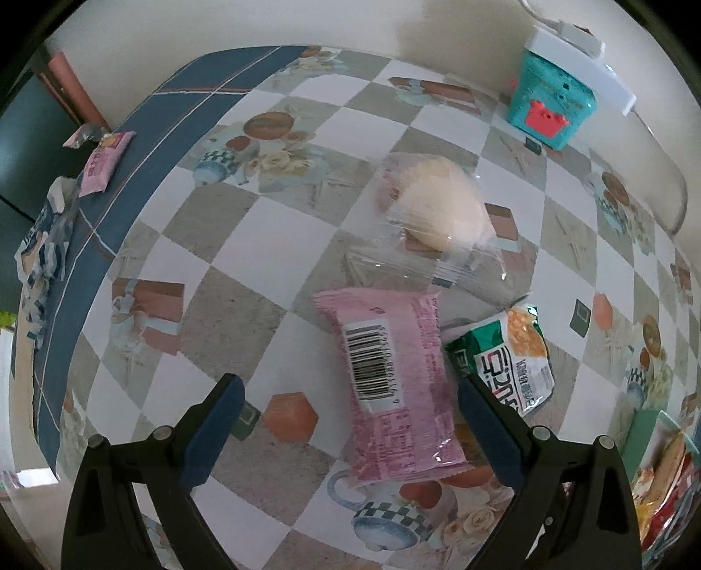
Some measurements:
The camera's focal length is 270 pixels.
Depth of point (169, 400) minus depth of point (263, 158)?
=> About -45 mm.
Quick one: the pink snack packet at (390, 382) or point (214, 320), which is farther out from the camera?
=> It's point (214, 320).
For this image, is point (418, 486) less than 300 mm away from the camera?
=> yep
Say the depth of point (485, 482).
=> Roughly 120 mm from the viewpoint.
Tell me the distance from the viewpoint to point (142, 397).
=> About 139 mm from the camera.
